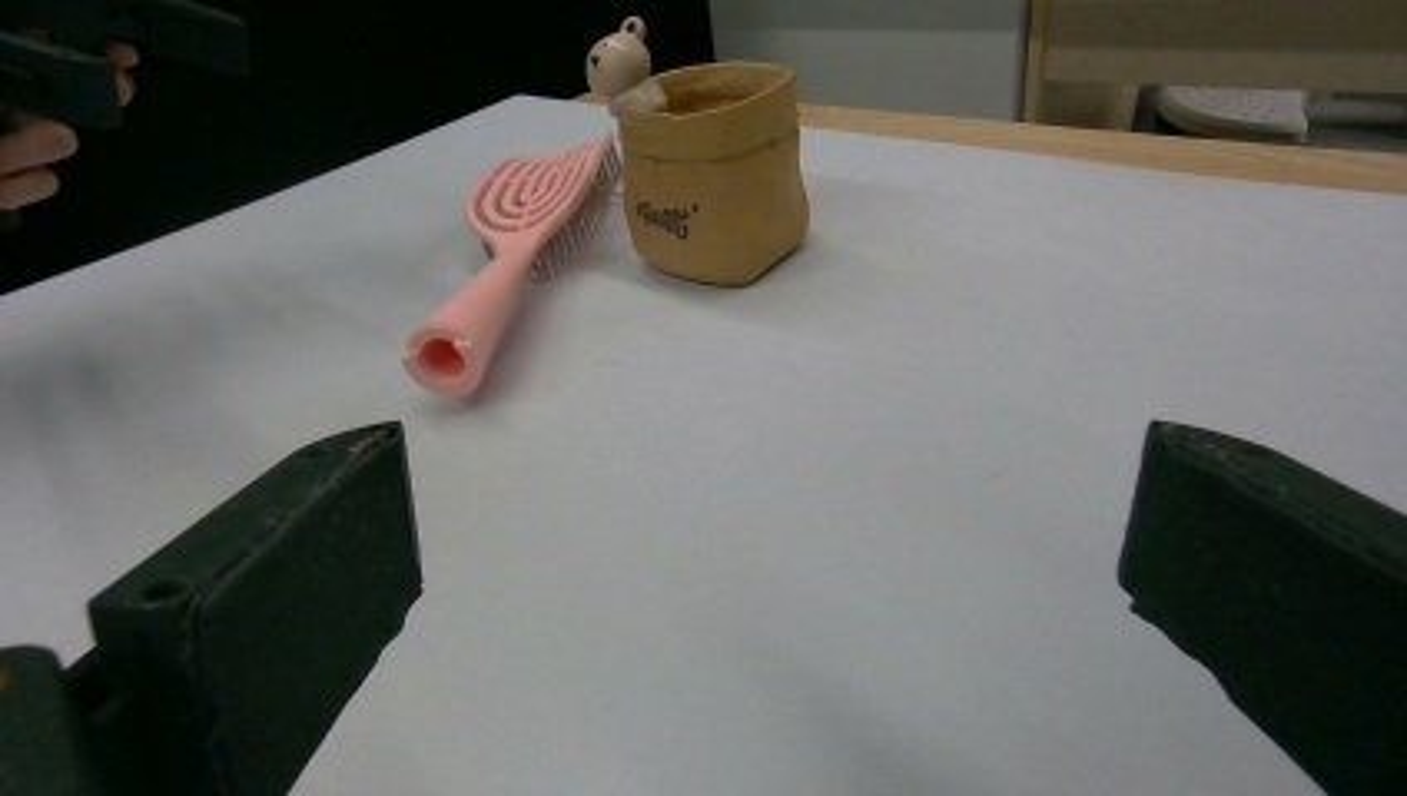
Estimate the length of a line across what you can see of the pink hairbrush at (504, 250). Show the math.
Real size: about 4.9 cm
Endpoints: (469, 224), (546, 281)
Size in pixels = sqrt((546 - 469)^2 + (281 - 224)^2) = 96 px
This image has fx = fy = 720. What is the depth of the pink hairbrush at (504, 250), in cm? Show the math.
Distance = focal length * real size / size in pixels = 720 * 4.9 / 96 = 36.8 cm
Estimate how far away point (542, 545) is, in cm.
21.5
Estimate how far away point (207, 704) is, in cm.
5.8
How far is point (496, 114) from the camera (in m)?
0.653
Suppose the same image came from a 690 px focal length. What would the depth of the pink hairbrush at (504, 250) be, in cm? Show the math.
Distance = focal length * real size / size in pixels = 690 * 4.9 / 96 = 35.2 cm
